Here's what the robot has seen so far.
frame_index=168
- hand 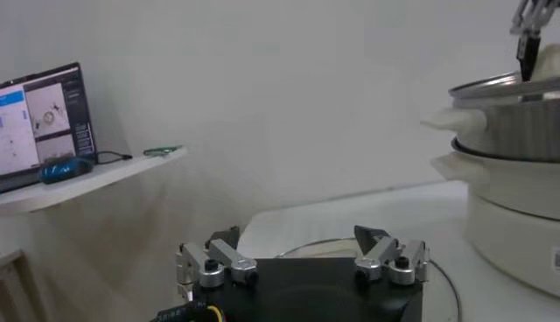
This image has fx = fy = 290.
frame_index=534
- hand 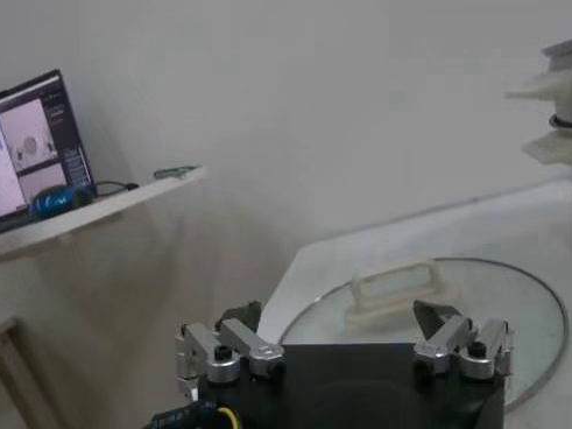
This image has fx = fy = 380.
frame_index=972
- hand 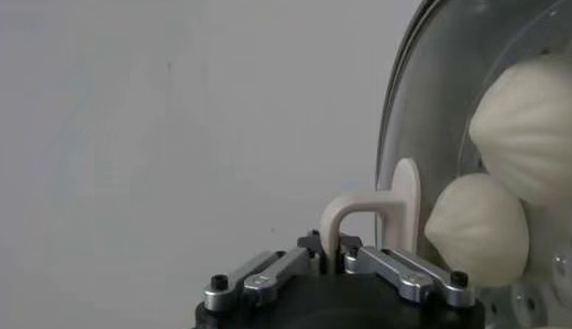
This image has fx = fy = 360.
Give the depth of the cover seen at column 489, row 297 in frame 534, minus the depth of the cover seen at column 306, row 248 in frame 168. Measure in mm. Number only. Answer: -127
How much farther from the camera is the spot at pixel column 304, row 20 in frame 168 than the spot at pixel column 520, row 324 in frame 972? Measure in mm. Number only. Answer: 414
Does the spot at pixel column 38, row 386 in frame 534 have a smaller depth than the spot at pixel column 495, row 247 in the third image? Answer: no
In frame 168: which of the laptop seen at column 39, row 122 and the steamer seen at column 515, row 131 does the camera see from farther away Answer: laptop
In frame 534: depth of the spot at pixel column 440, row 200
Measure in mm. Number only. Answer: 693
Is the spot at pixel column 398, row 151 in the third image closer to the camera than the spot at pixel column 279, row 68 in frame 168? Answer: yes
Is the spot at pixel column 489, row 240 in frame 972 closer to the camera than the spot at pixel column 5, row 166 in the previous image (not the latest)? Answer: yes
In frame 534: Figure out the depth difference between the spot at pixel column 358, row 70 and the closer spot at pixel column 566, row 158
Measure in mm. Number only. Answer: 354
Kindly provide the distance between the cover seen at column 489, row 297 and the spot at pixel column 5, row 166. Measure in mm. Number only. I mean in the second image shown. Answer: 900
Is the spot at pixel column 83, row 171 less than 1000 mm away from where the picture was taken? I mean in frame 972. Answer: yes
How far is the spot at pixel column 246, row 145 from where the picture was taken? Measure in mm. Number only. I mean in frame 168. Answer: 733
